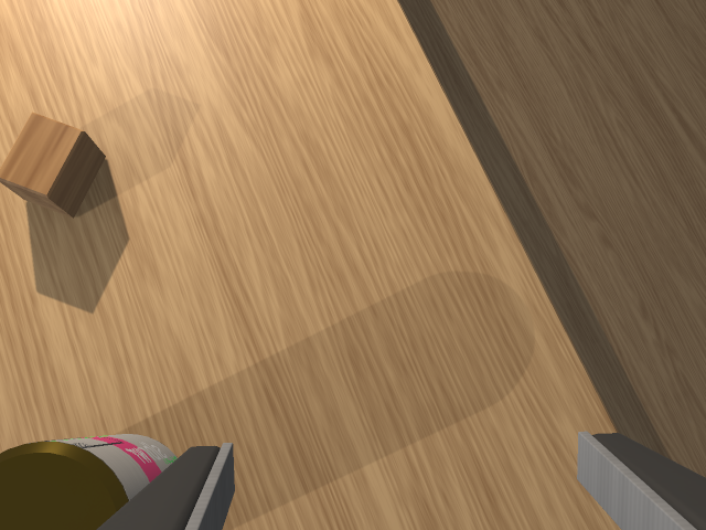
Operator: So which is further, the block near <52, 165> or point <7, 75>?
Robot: point <7, 75>
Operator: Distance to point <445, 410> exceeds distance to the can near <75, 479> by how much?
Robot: 12.1cm
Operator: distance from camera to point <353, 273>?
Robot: 36.7cm
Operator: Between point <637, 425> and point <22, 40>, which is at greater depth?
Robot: point <637, 425>
